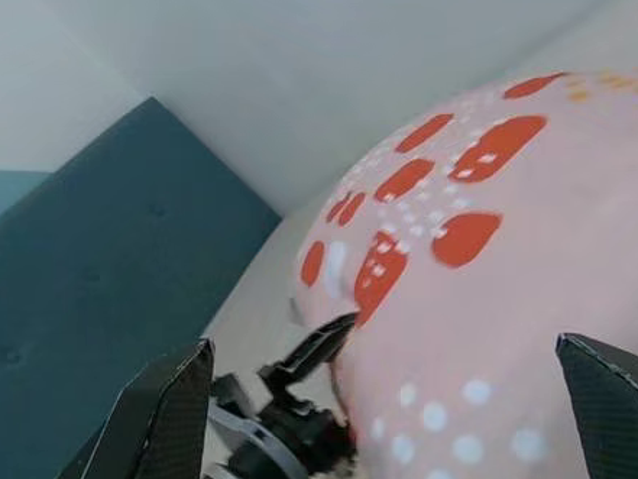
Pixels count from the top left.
point [485, 423] depth estimate:
0.239 meters.
distance from camera to point [191, 423]:
0.094 meters.
point [366, 348] vs point [190, 450] nearer:
Point [190, 450].
point [61, 178] farther than point [368, 404] by:
0.771 meters.
point-to-point distance point [366, 348]–point [190, 450]:
0.266 meters.
depth to point [16, 268]:
0.989 meters.
